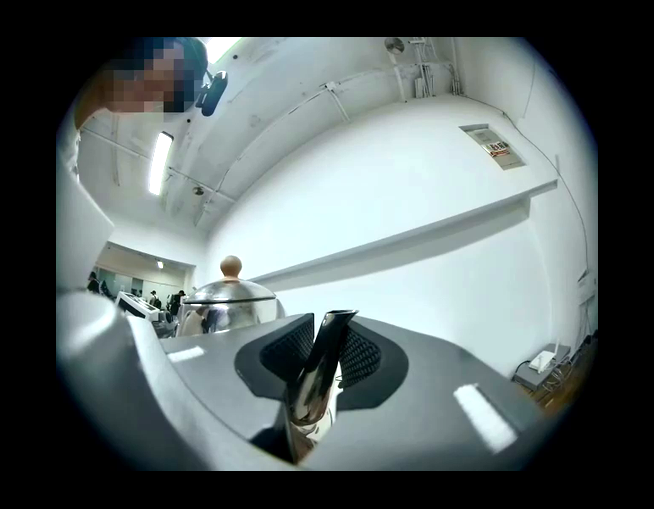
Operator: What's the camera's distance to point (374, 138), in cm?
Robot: 85.3 centimetres
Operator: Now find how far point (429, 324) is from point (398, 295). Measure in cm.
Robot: 25.5 centimetres
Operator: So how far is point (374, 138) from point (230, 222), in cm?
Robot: 234.4 centimetres
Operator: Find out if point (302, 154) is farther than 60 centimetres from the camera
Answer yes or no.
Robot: yes
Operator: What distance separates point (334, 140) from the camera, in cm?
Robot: 109.1 centimetres
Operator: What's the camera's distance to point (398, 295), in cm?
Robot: 68.3 centimetres
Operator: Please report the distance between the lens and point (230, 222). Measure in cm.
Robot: 186.7 centimetres
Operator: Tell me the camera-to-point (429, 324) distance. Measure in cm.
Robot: 54.7 centimetres
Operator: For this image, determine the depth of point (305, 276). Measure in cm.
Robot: 103.8 centimetres
